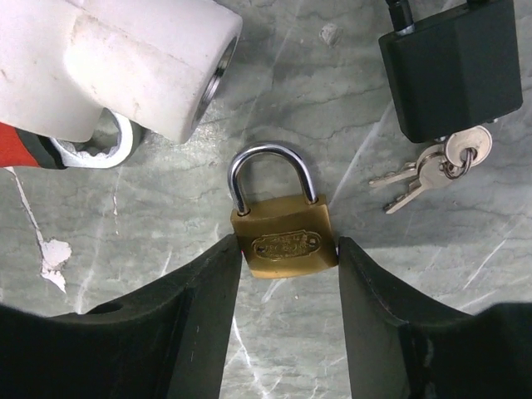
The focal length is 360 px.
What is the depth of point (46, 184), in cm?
14.0
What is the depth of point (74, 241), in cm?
15.5
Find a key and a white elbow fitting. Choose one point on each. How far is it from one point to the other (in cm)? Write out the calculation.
Key: at (473, 139), depth: about 11.5 cm
White elbow fitting: at (52, 60), depth: about 7.9 cm
Gap in the image plane: about 11.1 cm
Depth gap = 11.5 - 7.9 = 3.6 cm
Distance = sqrt(gap in the image plane^2 + depth gap^2) = sqrt(11.1^2 + 3.6^2) = 11.7 cm
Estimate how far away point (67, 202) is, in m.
0.144
